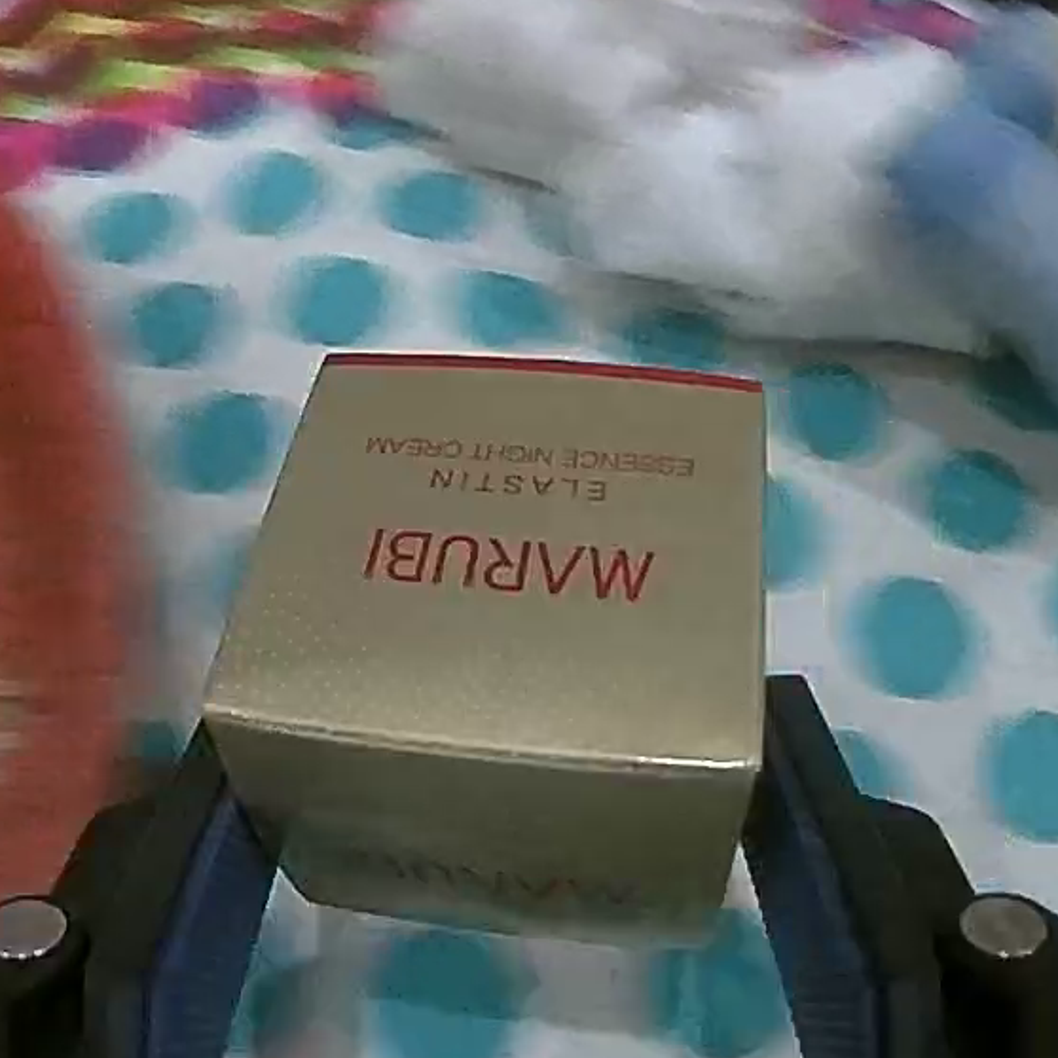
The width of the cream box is five centimetres.
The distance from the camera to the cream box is ten centimetres.
